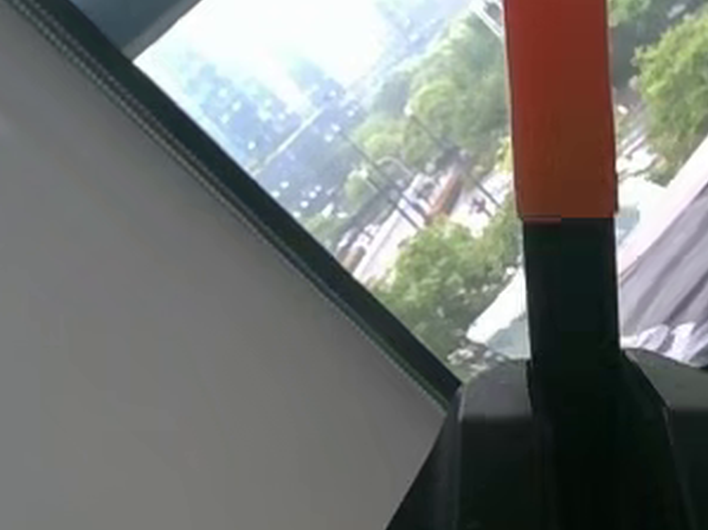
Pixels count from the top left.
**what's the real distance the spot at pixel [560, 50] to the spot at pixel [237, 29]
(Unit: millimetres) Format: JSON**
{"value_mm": 1032}

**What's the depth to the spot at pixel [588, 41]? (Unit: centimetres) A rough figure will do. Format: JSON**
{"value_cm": 8}

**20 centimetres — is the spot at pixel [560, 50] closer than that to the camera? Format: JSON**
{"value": true}

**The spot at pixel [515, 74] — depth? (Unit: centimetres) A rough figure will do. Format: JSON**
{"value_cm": 8}

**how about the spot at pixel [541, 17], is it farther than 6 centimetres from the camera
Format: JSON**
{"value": true}

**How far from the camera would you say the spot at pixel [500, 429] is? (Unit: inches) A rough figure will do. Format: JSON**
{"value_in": 3}

